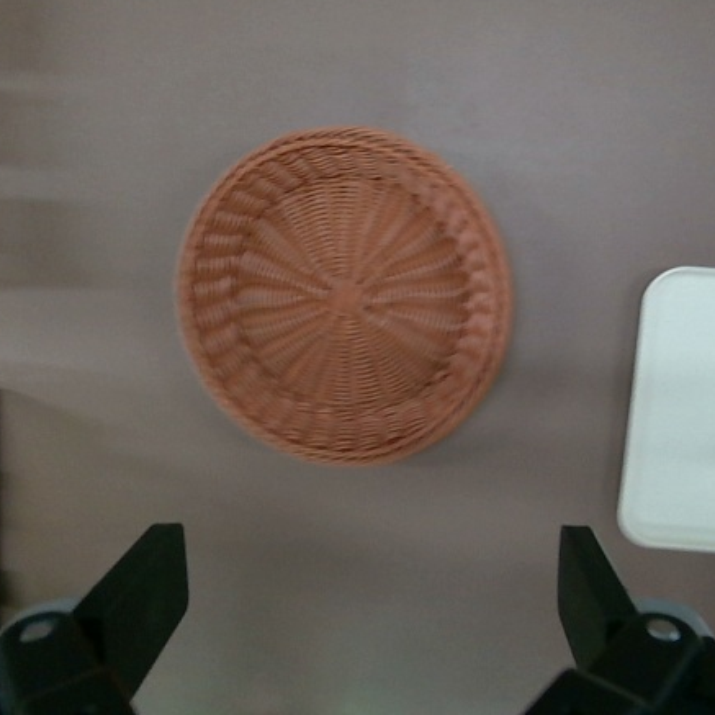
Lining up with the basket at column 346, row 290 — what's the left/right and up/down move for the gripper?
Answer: Left 5.8 centimeters, up 1.8 centimeters
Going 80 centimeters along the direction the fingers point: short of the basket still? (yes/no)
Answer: No
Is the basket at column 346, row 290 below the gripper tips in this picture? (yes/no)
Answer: No
